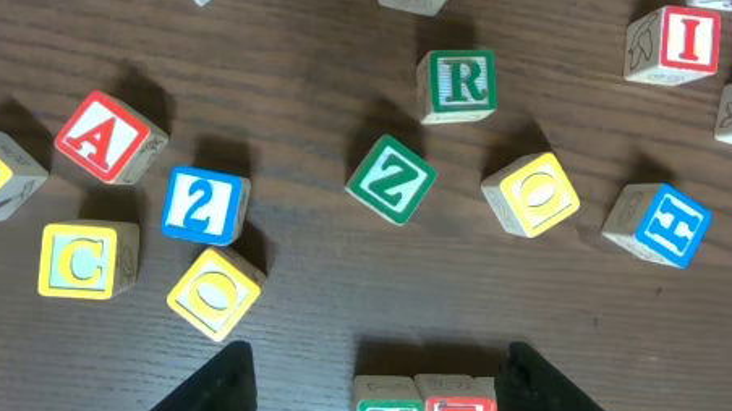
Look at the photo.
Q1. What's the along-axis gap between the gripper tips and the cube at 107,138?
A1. 13.3 centimeters

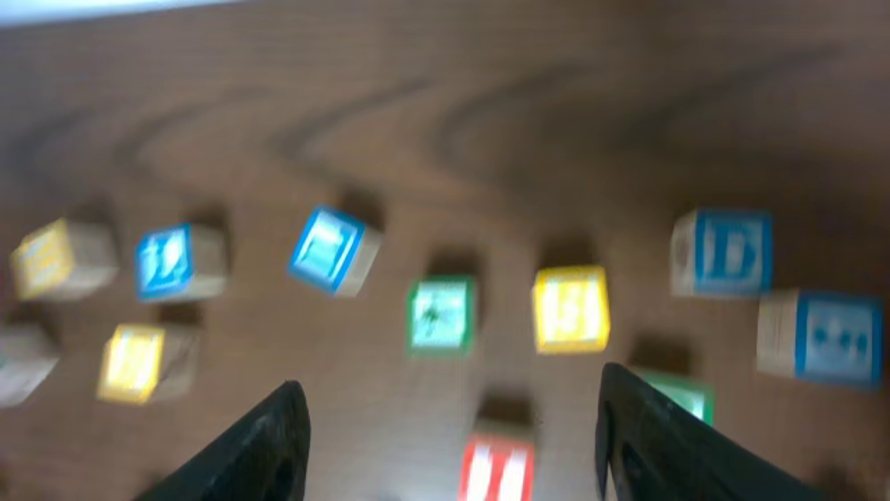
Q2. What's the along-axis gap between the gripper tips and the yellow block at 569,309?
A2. 9.8 centimeters

